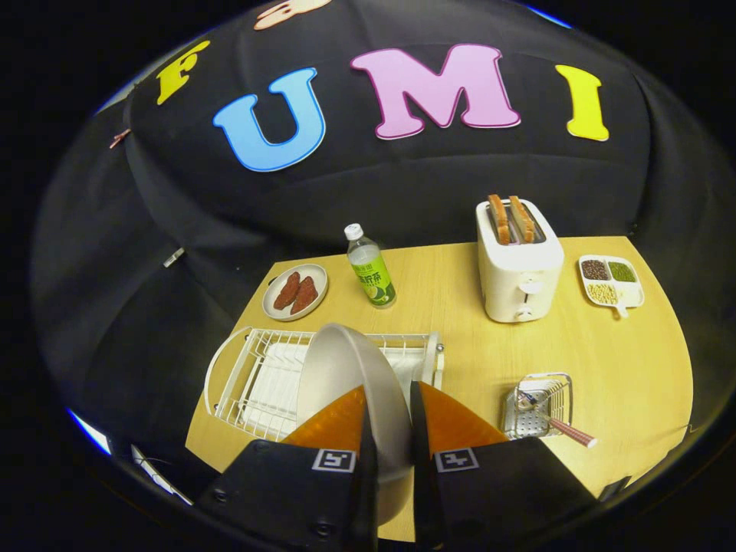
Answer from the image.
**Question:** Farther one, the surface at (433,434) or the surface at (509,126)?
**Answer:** surface at (509,126)

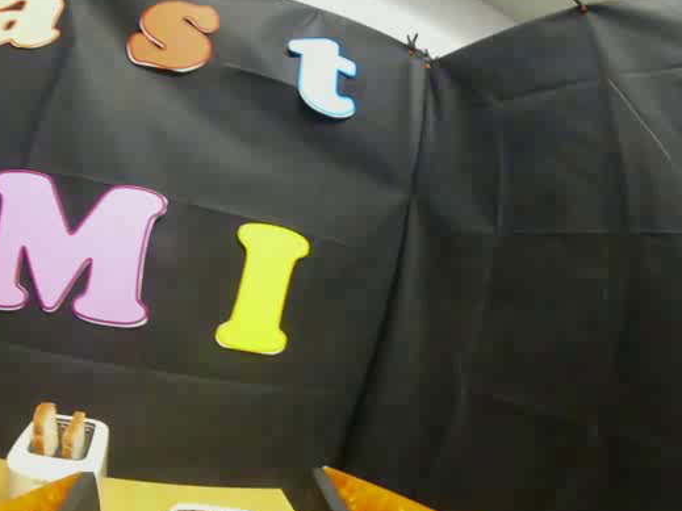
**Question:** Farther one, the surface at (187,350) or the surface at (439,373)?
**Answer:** surface at (439,373)

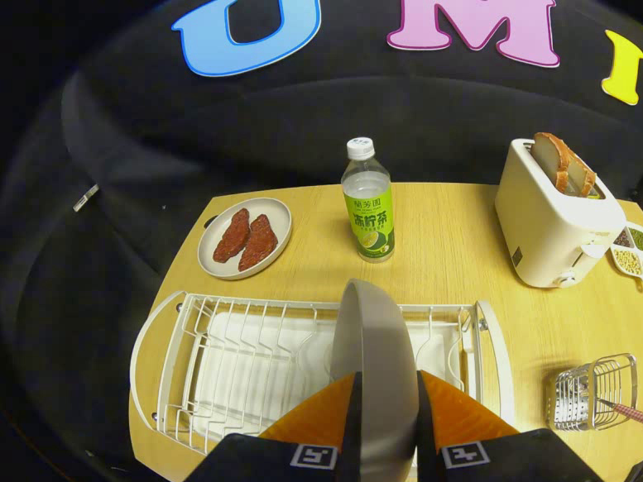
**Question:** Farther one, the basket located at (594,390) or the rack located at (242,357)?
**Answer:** rack

